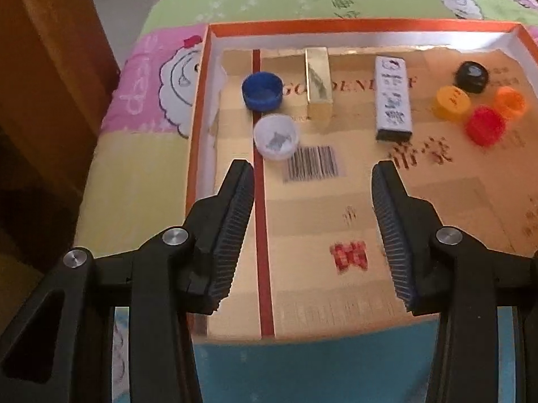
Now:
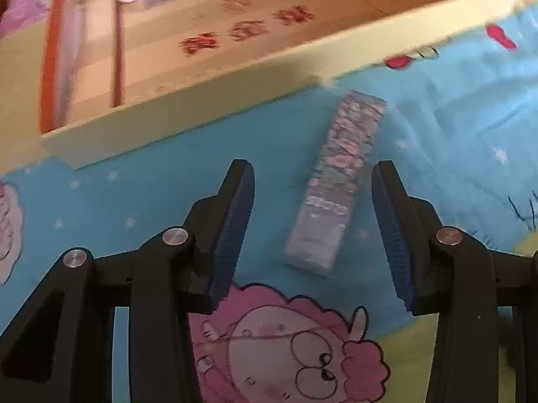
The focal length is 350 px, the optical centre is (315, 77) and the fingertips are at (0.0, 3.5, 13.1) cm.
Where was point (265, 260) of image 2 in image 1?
out of view
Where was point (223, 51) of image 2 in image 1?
[375, 278]
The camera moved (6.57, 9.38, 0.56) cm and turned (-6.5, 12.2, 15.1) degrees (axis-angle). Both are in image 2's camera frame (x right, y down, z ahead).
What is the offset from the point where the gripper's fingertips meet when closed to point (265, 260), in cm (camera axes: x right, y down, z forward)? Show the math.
Match in image 1: out of view, so can't triangulate
Depth by eye ≈ 12.6 cm
Right of the camera ≈ -2.0 cm
Down from the camera ≈ 7.3 cm
Offset = (right, down, depth) − fingertips = (-2.0, 7.3, 12.6) − (0.0, 3.5, 13.1) = (-2.0, 3.8, -0.5) cm
Would closing now pinch that exact spot? no
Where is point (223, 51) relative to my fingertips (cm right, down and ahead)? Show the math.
Match in image 1: (375, 278)
Lens distortion: too large to triangulate
Depth by eye ≈ 17.5 cm
Right of the camera = (x − centre x) × depth ÷ focal length = (223 − 315) × 17.5 ÷ 350 = -4.6 cm
Down from the camera = (y − centre y) × depth ÷ focal length = (51 − 77) × 17.5 ÷ 350 = -1.3 cm
Offset = (right, down, depth) − fingertips = (-4.6, -1.3, 17.5) − (0.0, 3.5, 13.1) = (-4.6, -4.8, 4.4) cm
Would closing now pinch that exact spot? no
